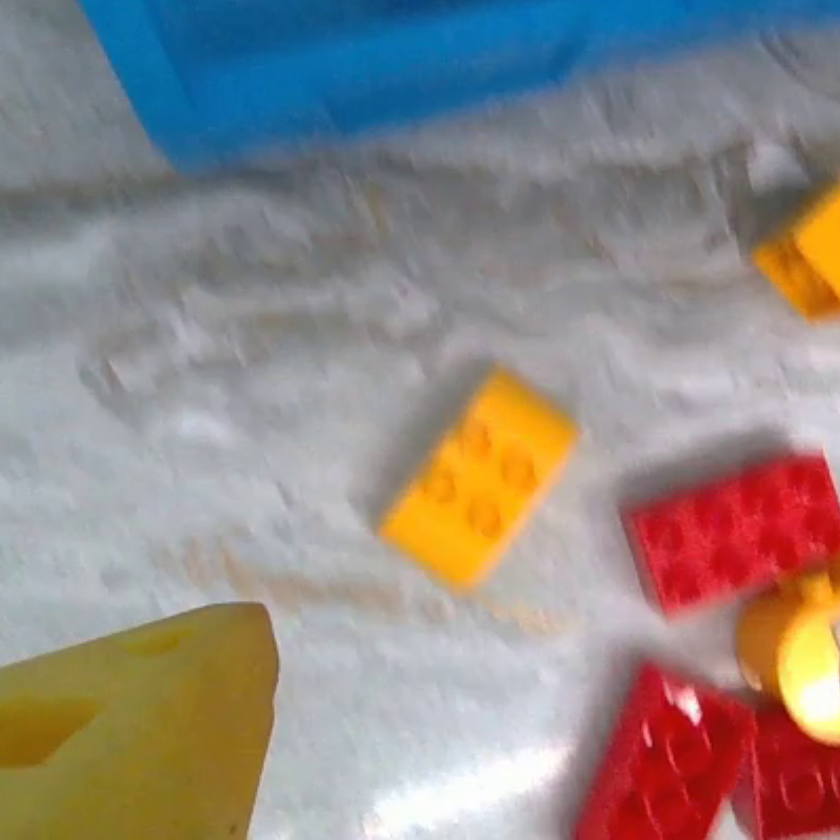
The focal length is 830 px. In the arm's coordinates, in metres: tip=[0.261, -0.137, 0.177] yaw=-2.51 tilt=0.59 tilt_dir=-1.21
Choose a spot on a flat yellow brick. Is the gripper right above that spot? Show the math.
Flat yellow brick: pixel (475, 475)
Going straight down, the gripper lands at: (465, 521)
Offset right in the image ≈ 0.003 m
Offset up in the image ≈ 0.013 m
Image right, in the arm's axes = (cos(yaw), sin(yaw)) = (cos(-2.51), sin(-2.51)) = (-0.807, -0.590)
Image up, in the arm's axes = (-sin(yaw), cos(yaw)) = (0.590, -0.807)
Move = offset right · image right + offset up · image up = 0.003 · (-0.807, -0.590) + 0.013 · (0.590, -0.807) = (0.005, -0.012) m
Goal = tip + move = (0.261, -0.137) + (0.005, -0.012) = (0.266, -0.149) m
Distance to move = √(0.005² + (-0.012)²) = 0.013 m
Lined up (within 0.02 m)? 0.013 < 0.02, so yes
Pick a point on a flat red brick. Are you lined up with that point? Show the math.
Flat red brick: pixel (735, 530)
Going straight down, the gripper lands at: (465, 521)
Offset right in the image ≈ 0.081 m
Offset up in the image ≈ -0.005 m
Image right, in the arm's axes = (cos(yaw), sin(yaw)) = (cos(-2.51), sin(-2.51)) = (-0.807, -0.590)
Image up, in the arm's axes = (-sin(yaw), cos(yaw)) = (0.590, -0.807)
Move = offset right · image right + offset up · image up = 0.081 · (-0.807, -0.590) + (-0.005) · (0.590, -0.807) = (-0.068, -0.044) m
Goal = tip + move = (0.261, -0.137) + (-0.068, -0.044) = (0.193, -0.181) m
Distance to move = √((-0.068)² + (-0.044)²) = 0.081 m
Lined up (within 0.02 m)? 0.081 ≥ 0.02, so no
